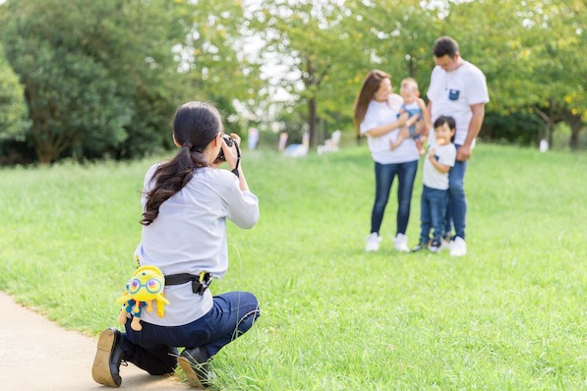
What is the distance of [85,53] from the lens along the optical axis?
27334 mm

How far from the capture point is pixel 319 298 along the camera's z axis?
546 centimetres

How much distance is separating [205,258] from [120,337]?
571 millimetres

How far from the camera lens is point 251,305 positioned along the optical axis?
390cm

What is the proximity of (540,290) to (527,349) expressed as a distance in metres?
1.66

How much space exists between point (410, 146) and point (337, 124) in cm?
3406

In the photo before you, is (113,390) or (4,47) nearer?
(113,390)

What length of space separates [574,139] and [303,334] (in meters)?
31.1

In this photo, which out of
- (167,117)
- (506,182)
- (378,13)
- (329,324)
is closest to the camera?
(329,324)

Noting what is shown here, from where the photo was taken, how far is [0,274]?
653 centimetres

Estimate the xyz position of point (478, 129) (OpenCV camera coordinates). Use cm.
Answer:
(184, -66, 748)

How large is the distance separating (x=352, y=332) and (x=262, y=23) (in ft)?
68.7

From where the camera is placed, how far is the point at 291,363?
3.76 metres

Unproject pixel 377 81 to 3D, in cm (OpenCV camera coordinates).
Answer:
(88, -120, 789)

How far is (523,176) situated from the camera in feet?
51.9

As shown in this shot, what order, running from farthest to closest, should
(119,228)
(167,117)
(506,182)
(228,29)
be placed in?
1. (167,117)
2. (228,29)
3. (506,182)
4. (119,228)

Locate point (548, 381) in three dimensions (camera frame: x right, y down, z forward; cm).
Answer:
(116, 85, 344)

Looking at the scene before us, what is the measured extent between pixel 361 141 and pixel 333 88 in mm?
11185

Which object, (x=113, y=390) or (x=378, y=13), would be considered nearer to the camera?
(x=113, y=390)

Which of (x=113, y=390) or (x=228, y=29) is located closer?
(x=113, y=390)

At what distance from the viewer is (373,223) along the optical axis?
8120 mm

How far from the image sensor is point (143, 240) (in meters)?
3.80

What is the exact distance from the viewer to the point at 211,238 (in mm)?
3708
